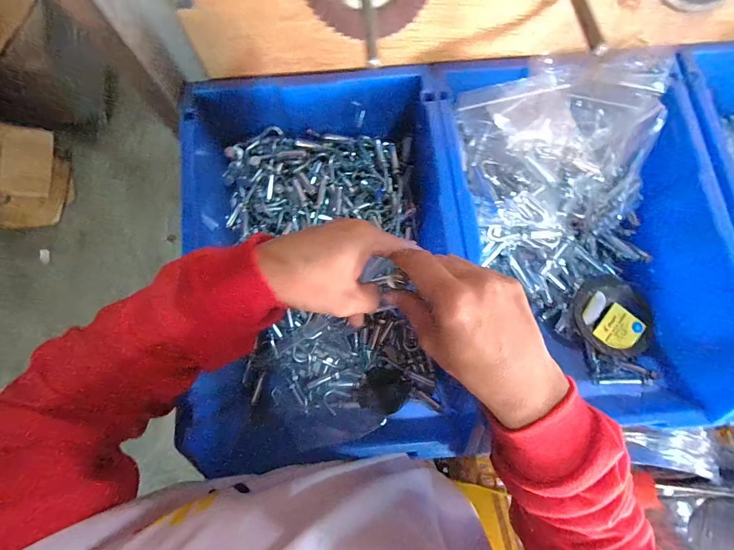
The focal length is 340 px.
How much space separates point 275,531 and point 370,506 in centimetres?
9.8

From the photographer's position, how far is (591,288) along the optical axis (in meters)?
0.479

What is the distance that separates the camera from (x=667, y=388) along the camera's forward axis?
43.3cm

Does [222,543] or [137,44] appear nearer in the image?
[222,543]

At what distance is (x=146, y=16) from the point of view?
320 mm

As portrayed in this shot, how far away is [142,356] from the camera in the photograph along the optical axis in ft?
0.877

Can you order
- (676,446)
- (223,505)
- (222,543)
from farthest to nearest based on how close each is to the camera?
1. (676,446)
2. (223,505)
3. (222,543)

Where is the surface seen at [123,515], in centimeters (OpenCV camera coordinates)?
(-17.3, 17.1, 24.5)

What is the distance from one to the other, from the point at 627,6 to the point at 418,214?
0.276 metres

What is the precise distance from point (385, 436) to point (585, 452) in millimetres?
234

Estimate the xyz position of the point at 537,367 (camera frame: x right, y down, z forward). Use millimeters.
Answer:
(116, 63, 235)

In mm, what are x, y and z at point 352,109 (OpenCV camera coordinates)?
(-19, -223, 464)

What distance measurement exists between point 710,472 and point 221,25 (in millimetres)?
839

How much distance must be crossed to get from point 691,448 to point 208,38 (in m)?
0.832

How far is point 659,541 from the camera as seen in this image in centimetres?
64.6

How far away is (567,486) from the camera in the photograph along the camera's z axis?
0.774 ft

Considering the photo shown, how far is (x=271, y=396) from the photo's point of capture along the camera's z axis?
45.6 centimetres

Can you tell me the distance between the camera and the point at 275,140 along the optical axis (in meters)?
0.465

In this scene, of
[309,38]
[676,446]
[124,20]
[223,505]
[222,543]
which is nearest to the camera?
[222,543]

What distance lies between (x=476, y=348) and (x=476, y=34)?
35.6cm

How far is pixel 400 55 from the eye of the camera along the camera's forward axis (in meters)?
0.398

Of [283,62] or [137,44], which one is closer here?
[137,44]
